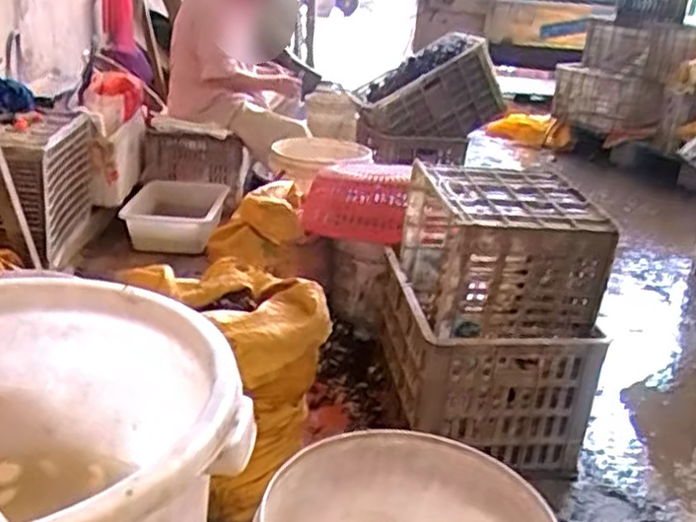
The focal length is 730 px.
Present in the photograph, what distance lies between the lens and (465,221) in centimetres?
126.8

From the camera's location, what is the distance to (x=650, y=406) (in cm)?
176.0

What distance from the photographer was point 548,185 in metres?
1.45

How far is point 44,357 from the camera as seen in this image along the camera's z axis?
90.2 cm

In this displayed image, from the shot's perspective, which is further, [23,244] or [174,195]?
[174,195]

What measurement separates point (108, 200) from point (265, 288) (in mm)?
1255

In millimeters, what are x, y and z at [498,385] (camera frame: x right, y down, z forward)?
(286, 237, 1381)

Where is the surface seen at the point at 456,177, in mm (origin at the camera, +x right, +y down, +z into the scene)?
(222, -170, 1477)

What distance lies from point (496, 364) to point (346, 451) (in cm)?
57.6

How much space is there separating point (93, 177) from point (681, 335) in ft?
6.06

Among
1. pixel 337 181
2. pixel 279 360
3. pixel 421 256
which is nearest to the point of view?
pixel 279 360

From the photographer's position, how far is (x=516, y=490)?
2.614ft

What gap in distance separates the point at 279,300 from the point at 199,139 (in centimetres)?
163.2

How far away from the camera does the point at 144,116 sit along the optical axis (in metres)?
2.68

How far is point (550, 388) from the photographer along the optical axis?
1.35 m

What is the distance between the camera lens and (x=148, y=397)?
0.87 meters

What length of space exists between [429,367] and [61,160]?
1269 mm

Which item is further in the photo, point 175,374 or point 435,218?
point 435,218

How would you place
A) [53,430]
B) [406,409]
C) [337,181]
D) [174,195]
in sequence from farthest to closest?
[174,195] → [337,181] → [406,409] → [53,430]

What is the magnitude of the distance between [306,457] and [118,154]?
183.3 cm

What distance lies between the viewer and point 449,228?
5.163 ft

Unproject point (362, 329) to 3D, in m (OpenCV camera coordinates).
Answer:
(0.035, 0.167, 1.766)
